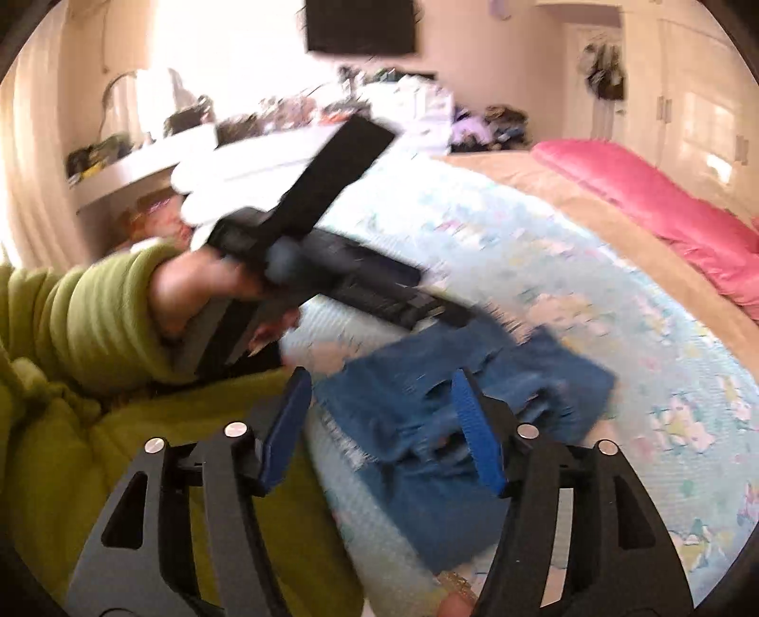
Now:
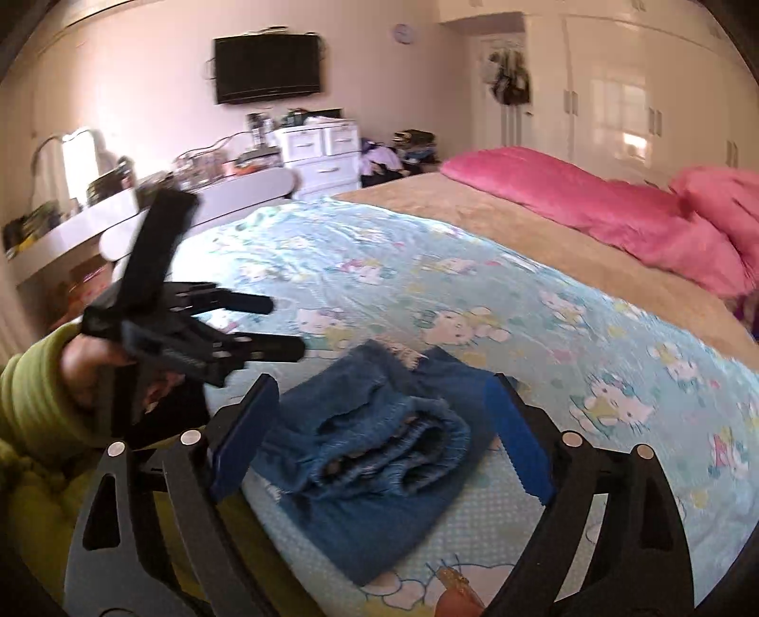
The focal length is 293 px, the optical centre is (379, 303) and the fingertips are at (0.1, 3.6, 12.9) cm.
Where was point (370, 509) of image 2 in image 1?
[466, 493]
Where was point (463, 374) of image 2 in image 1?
[569, 359]
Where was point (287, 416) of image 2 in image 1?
[387, 373]
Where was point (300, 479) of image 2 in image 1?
[397, 447]
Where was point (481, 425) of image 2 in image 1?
[588, 415]
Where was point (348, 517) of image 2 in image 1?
[440, 498]
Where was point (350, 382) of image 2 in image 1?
[458, 346]
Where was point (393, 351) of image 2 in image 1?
[501, 322]
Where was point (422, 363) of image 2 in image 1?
[533, 340]
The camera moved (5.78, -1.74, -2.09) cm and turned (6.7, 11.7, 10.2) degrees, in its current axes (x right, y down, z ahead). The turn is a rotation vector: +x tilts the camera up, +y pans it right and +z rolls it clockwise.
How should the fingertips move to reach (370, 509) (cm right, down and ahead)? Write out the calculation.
In image 1: (466, 493)
Lens distortion: too large to triangulate
Estimated depth ≈ 19.3 cm
Right of the camera ≈ -0.7 cm
Down from the camera ≈ 16.6 cm
From the fingertips = (right, down, depth) − fingertips = (-0.7, 16.6, 19.3) − (0.1, 3.6, 12.9) = (-0.8, 13.0, 6.4) cm
Between the fingers? no
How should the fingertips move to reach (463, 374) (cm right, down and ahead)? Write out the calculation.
In image 1: (569, 359)
Lens distortion: too large to triangulate
Estimated depth ≈ 28.9 cm
Right of the camera ≈ 8.7 cm
Down from the camera ≈ 7.3 cm
From the fingertips = (right, down, depth) − fingertips = (8.7, 7.3, 28.9) − (0.1, 3.6, 12.9) = (8.6, 3.7, 16.0) cm
Between the fingers? no
